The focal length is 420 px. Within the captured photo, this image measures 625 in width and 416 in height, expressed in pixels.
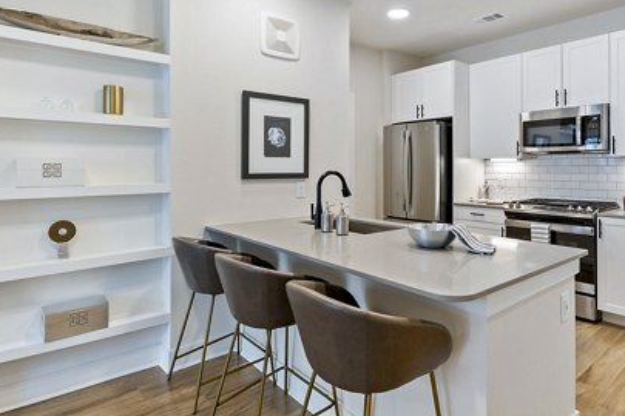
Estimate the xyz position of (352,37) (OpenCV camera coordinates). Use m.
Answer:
(0.46, -1.92, 4.56)

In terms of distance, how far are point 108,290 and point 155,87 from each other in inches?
52.1

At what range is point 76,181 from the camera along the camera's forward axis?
2.54 m

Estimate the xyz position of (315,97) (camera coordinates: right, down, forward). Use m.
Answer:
(0.03, -0.91, 3.39)

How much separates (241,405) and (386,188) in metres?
3.13

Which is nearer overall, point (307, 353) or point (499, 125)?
point (307, 353)

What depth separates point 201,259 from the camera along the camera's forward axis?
2.38 meters

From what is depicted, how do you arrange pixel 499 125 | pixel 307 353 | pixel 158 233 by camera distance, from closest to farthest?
pixel 307 353, pixel 158 233, pixel 499 125

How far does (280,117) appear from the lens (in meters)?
3.19

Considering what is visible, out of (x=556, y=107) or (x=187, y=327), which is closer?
(x=187, y=327)

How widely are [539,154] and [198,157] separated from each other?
3.12 m

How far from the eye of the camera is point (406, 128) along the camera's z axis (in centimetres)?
468

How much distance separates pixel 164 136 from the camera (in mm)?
2816

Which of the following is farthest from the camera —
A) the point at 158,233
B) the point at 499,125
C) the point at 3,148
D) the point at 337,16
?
the point at 499,125

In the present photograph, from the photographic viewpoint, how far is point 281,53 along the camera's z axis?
10.4ft

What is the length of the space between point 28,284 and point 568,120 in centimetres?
421

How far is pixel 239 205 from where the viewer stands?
310 centimetres

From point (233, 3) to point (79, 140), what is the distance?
136 centimetres

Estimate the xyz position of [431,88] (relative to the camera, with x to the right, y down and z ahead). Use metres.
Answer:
(1.35, -1.36, 4.54)

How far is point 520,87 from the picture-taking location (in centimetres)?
396

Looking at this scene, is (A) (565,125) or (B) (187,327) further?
(A) (565,125)

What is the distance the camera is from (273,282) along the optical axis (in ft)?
6.06

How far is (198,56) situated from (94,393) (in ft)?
7.00
